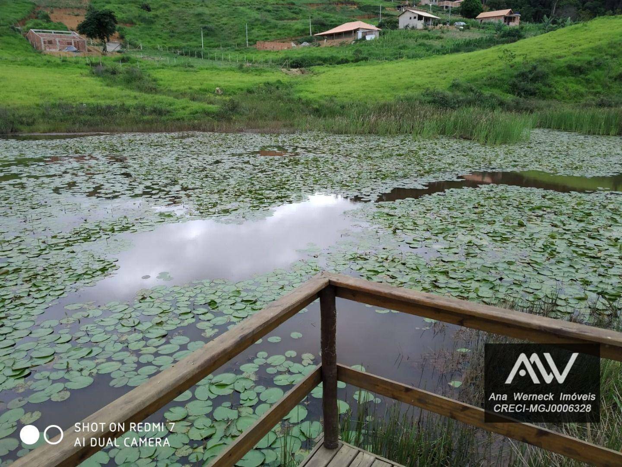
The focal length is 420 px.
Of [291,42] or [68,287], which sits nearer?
[68,287]

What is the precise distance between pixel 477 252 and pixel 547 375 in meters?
2.51

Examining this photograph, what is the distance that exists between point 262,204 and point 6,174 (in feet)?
20.3

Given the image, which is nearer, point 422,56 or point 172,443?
point 172,443

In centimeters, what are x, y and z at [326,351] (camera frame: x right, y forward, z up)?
(7, 197, -55)

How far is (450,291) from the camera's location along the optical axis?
158 inches

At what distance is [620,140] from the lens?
1327 centimetres

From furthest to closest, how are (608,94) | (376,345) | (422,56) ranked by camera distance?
(422,56) > (608,94) > (376,345)

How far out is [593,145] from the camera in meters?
12.5

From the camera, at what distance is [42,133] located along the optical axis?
612 inches

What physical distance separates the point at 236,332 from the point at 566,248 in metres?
4.78

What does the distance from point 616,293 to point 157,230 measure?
531cm

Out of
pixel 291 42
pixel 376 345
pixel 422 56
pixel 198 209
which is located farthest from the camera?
pixel 291 42

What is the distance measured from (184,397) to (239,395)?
0.36 metres

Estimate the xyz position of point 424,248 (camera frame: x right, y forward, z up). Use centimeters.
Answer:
(137, 511, -18)

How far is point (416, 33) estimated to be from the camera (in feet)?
140

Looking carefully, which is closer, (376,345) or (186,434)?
(186,434)

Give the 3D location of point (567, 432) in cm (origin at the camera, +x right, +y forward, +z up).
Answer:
(146, 242, -113)

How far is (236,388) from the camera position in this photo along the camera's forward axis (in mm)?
2865

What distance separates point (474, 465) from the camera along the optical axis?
2182mm

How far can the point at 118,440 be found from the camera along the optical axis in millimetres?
2426

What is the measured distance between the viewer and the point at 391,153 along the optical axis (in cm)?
1128

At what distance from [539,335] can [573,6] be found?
2549 inches
